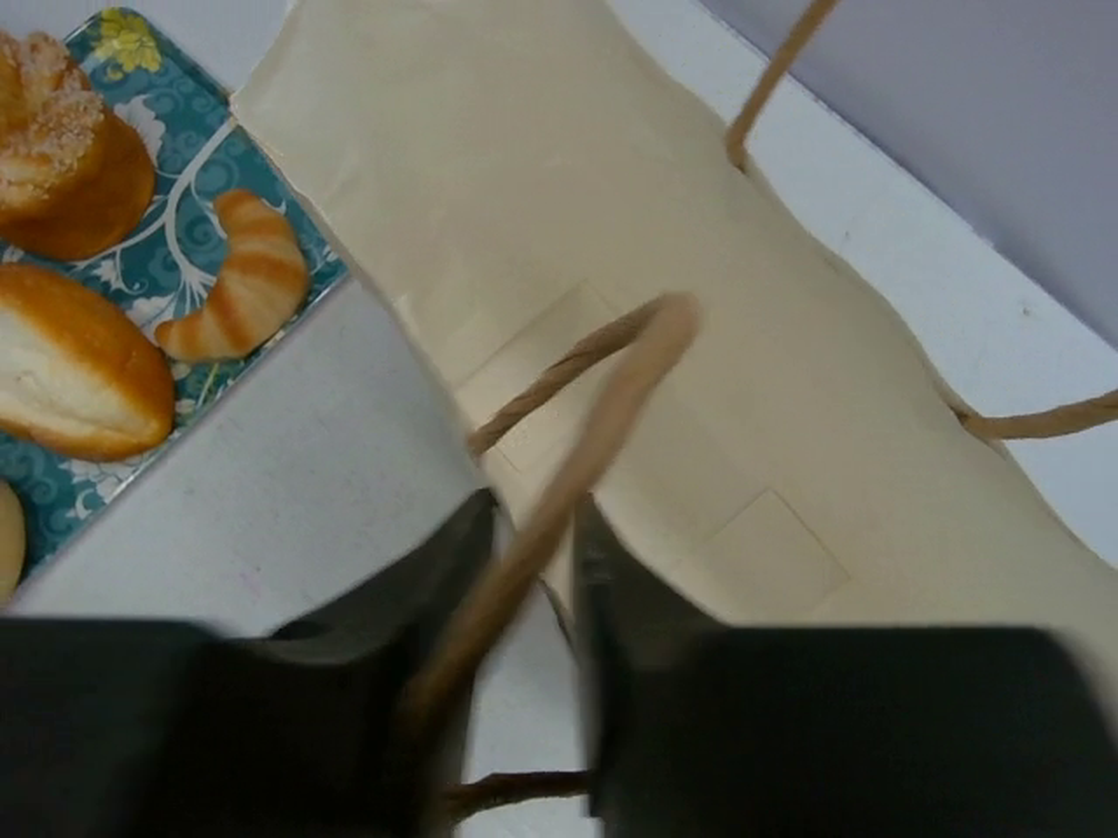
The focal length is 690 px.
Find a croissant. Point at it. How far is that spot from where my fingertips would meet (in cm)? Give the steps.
Where the fingertips would meet: at (530, 505), depth ≈ 14.9 cm
Croissant: at (262, 287), depth ≈ 41.3 cm
Ahead = object depth - fingertip depth = 41.3 - 14.9 = 26.4 cm
Right of the fingertips ≈ -17.4 cm
Down from the fingertips ≈ -10.3 cm
Distance = √(ahead² + right² + down²) = √(26.4² + (-17.4)² + (-10.3)²) = 33.3 cm
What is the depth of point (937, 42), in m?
0.41
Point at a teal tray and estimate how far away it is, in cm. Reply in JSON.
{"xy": [161, 271], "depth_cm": 45.1}
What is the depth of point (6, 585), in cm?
38.7
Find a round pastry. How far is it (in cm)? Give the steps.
Position in the image: (75, 164)
Opposite edges: (77, 67), (77, 259)
Apparent span = 259 - 67 = 192 px
True span ≈ 11.5 cm
Distance = focal length × true span / apparent span = 690 × 11.5 / 192 = 41.3 cm
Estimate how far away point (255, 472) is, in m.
0.43
